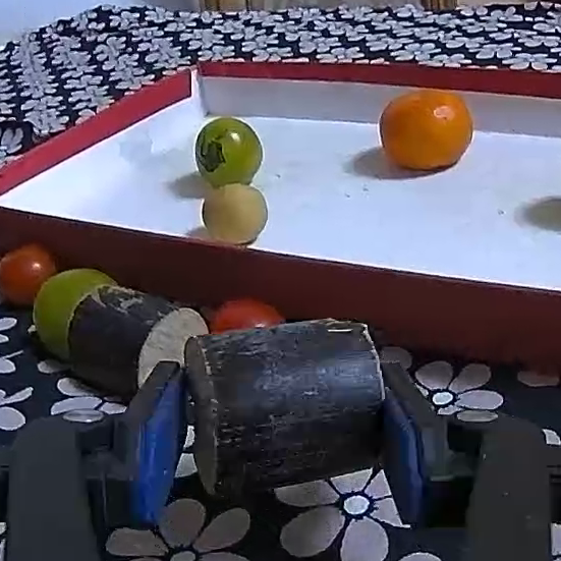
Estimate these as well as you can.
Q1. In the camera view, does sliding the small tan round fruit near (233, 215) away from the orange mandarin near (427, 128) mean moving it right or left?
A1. Left

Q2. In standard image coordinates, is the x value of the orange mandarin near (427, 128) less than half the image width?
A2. No

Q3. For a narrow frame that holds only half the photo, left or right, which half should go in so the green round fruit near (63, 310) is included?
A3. Left

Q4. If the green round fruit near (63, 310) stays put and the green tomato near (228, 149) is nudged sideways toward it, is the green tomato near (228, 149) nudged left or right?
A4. Left

